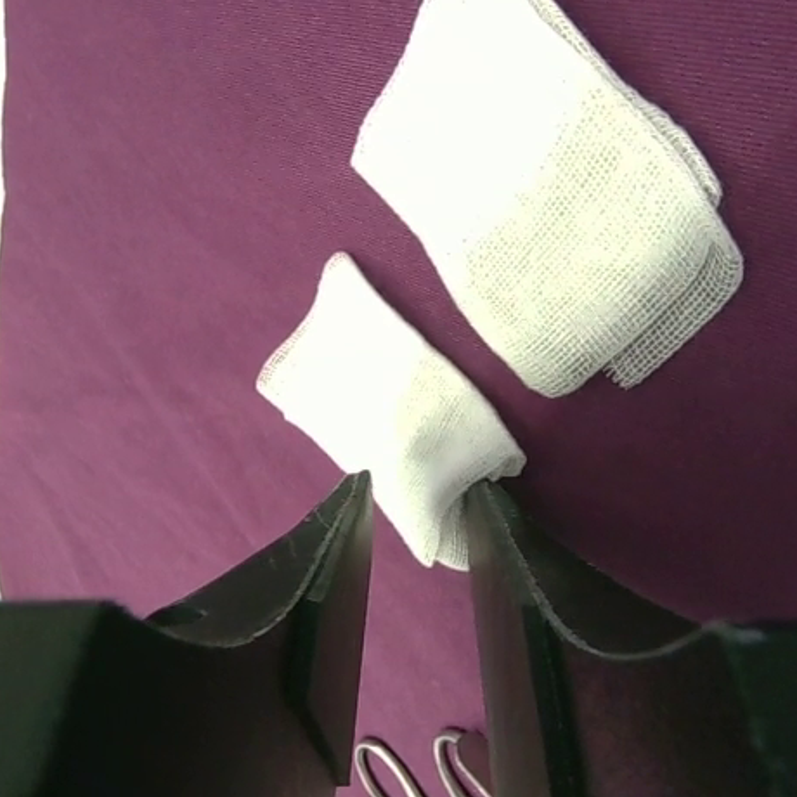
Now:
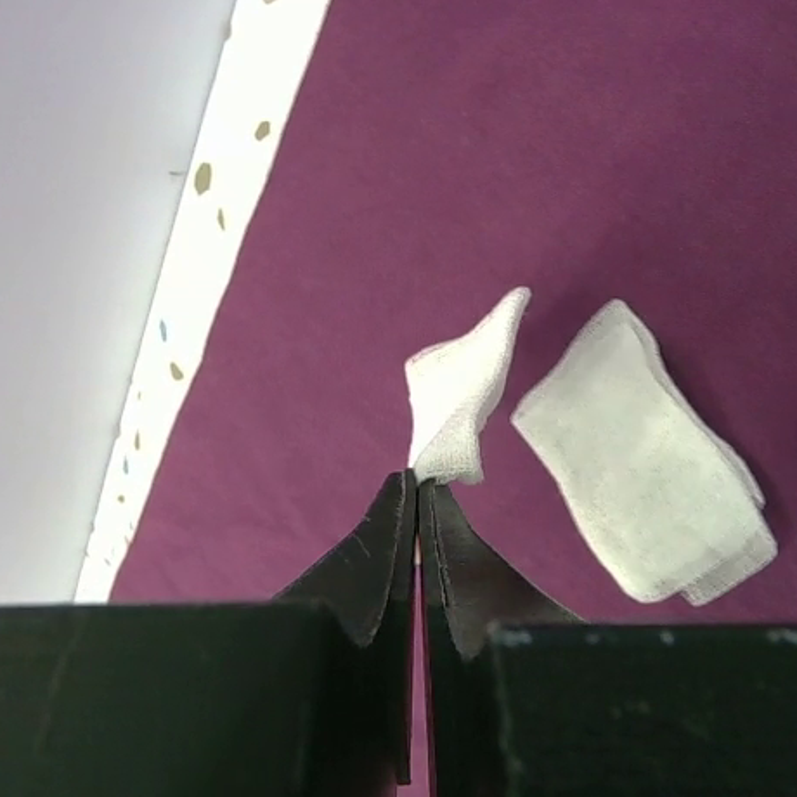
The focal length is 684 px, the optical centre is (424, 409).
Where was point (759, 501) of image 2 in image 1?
[713, 193]
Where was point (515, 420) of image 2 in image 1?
[356, 161]
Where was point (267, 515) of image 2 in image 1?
[110, 378]
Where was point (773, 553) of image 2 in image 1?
[738, 278]
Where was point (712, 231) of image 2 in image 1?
out of view
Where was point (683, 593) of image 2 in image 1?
[608, 372]
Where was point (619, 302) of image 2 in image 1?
out of view
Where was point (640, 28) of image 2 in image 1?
out of view
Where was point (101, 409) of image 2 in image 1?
out of view
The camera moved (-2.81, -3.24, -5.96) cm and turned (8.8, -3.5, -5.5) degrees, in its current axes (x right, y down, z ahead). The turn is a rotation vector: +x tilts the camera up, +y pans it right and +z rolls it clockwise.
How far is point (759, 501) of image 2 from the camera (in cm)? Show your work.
In image 1: (713, 193)
Lens distortion: small
Corrected for the turn = (713, 193) rotated by (-8.8, 3.5, 5.5) degrees = (768, 330)
Disparity in y = 330 − 501 = -171 px
Pixels from centre = 330 − 409 = -79 px
Depth = (focal length × move down − pixels from centre × move ahead) / disparity = (684 × (-3.24) − (-79) × (-5.96)) / (-171) = (-2216.16 − 470.84) / (-171) = -2687 / (-171) = 15.7 cm
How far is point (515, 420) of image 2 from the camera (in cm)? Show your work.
In image 1: (356, 161)
Lens distortion: small
Corrected for the turn = (356, 161) rotated by (-8.8, 3.5, 5.5) degrees = (418, 272)
Disparity in y = 272 − 420 = -148 px
Pixels from centre = 272 − 409 = -137 px
Depth = (focal length × move down − pixels from centre × move ahead) / disparity = (684 × (-3.24) − (-137) × (-5.96)) / (-148) = (-2216.16 − 816.52) / (-148) = -3032.68 / (-148) = 20.5 cm
